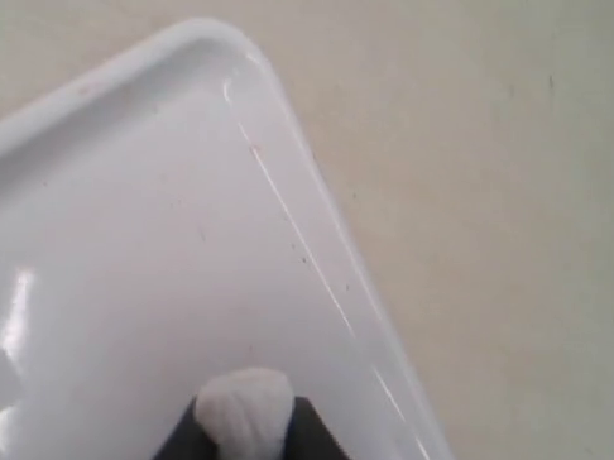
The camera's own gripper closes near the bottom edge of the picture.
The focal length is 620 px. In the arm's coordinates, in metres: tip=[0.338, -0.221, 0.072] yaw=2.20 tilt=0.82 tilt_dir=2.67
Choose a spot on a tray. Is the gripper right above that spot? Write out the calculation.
Tray: pixel (96, 228)
Where the gripper would land: (70, 385)
Offset right in the picture ≈ 0.010 m
Offset up in the picture ≈ 0.044 m
Picture right, in the arm's axes = (cos(yaw), sin(yaw)) = (cos(2.20), sin(2.20)) = (-0.589, 0.808)
Picture up, in the arm's axes = (-sin(yaw), cos(yaw)) = (-0.808, -0.589)
Move = offset right · picture right + offset up · picture up = 0.010 · (-0.589, 0.808) + 0.044 · (-0.808, -0.589) = (-0.041, -0.018) m
Target = tip + move = (0.338, -0.221) + (-0.041, -0.018) = (0.297, -0.239) m
Length of the move = √((-0.041)² + (-0.018)²) = 0.045 m
Lined up (within 0.02 m)? 0.045 ≥ 0.02, so no
